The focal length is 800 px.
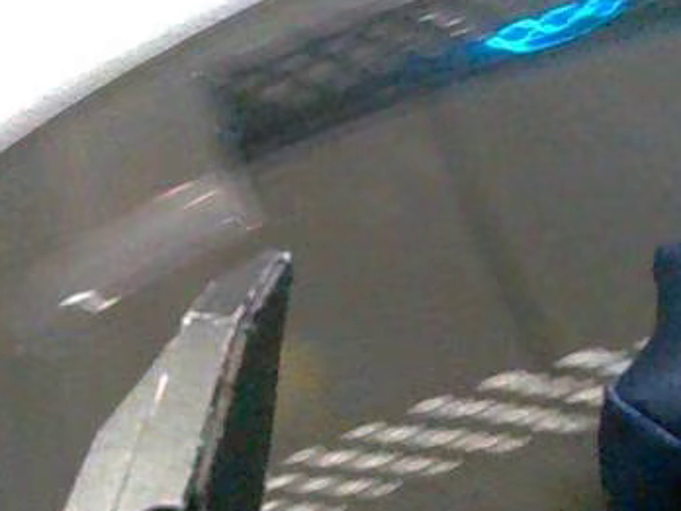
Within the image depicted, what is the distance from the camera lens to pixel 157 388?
83 mm

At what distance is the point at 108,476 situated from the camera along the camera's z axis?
7.5 centimetres

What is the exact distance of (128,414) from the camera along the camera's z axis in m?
0.080

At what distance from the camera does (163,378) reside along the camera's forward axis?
0.274 ft

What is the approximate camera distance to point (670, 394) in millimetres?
83

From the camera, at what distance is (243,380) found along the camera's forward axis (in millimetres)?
86

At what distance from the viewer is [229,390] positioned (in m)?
0.083

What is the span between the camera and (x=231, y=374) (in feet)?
0.275

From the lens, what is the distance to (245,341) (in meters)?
0.088
